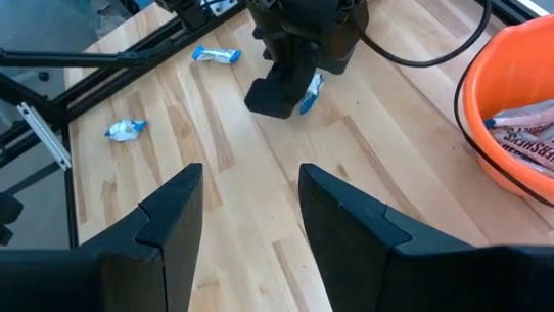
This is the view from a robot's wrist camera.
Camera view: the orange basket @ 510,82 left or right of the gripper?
right

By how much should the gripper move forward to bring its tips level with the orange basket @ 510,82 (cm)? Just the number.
23.7

